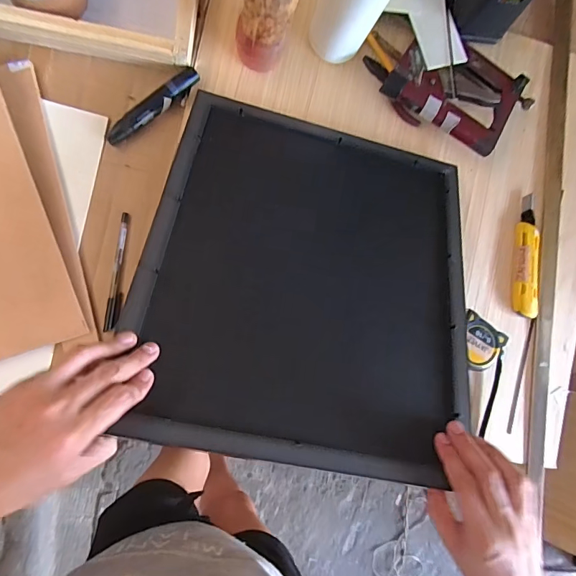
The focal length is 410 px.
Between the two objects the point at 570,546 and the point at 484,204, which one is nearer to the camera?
the point at 484,204

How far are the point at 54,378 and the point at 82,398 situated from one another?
0.026 meters

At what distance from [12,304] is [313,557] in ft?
4.196

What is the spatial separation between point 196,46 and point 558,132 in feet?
1.693

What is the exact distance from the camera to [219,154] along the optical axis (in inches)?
18.63

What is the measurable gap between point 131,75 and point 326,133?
24.9 centimetres

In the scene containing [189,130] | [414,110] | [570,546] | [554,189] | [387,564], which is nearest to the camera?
[189,130]

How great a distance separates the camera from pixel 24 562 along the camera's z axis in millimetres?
1156

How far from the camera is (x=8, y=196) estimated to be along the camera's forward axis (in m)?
0.458

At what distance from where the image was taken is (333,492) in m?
1.345

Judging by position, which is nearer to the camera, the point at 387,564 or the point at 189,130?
the point at 189,130

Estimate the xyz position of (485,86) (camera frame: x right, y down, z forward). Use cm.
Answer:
(26.6, -27.2, 56.1)

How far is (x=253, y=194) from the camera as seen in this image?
478mm

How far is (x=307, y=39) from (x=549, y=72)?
353 mm

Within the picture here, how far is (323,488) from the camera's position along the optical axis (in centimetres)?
134.2

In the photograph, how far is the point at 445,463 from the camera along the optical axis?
0.373 m

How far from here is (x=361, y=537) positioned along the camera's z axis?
134.7 cm

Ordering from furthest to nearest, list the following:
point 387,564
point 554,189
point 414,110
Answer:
point 387,564 → point 554,189 → point 414,110

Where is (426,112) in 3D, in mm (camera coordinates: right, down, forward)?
(176, -222, 528)

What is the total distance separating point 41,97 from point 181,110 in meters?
0.162

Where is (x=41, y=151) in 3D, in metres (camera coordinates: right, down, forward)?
(-0.287, -0.158, 0.480)

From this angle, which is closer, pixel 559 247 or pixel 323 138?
pixel 323 138

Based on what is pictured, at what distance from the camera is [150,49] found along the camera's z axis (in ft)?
1.568
